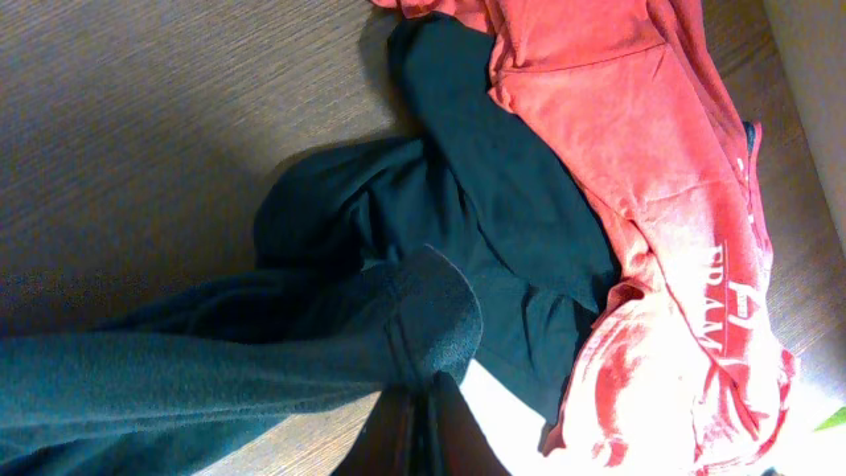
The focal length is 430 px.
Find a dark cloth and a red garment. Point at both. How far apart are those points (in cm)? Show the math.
Dark cloth: at (468, 191), depth ≈ 31.0 cm
Red garment: at (606, 78), depth ≈ 31.8 cm
Difference across the image ≈ 13.4 cm
Depth difference = 31.8 - 31.0 = 0.8 cm
Total distance = √(difference across the image² + depth difference²) = √(13.4² + 0.8²) = 13.4 cm
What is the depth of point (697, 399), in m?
0.40
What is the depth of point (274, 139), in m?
0.30
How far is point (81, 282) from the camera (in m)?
0.29
